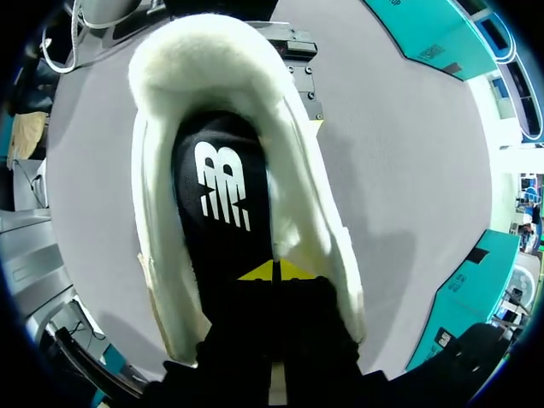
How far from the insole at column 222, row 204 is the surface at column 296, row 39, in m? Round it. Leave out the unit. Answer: 0.12
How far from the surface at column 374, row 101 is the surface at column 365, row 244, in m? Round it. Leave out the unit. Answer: 0.15
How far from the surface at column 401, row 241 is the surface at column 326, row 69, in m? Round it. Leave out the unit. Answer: 0.21
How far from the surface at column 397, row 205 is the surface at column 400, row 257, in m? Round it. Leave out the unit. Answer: 0.07
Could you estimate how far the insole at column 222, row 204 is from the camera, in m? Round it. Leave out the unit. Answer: 0.11
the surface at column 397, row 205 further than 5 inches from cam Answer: yep
